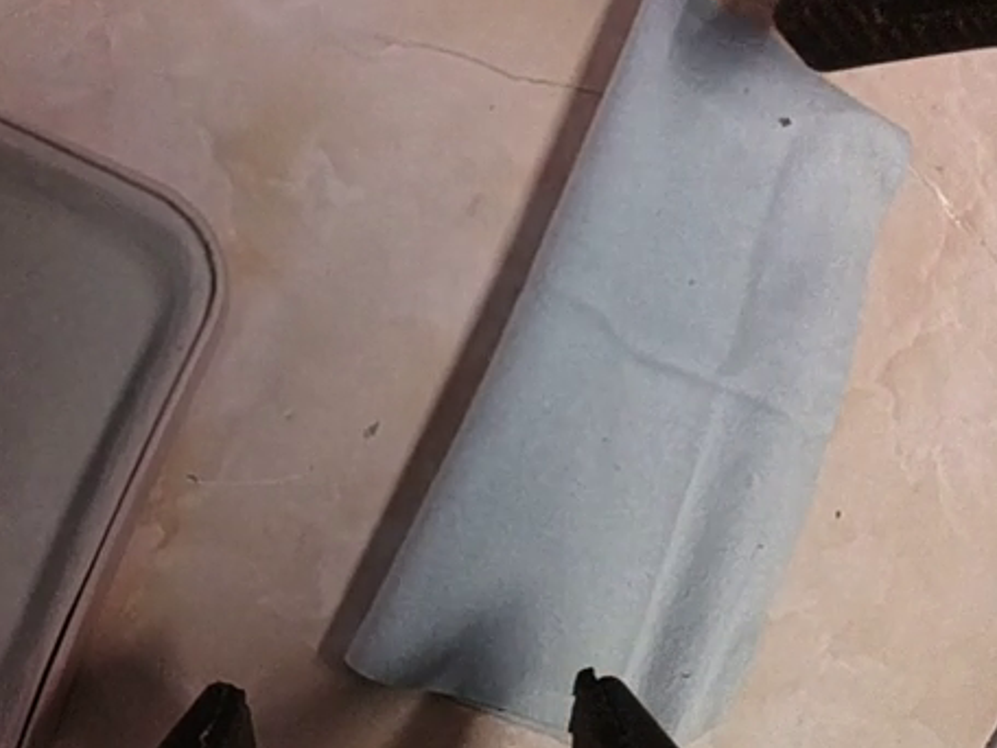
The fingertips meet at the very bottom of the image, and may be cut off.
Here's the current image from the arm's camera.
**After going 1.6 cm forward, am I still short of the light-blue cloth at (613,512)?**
yes

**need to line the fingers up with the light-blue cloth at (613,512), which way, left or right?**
right

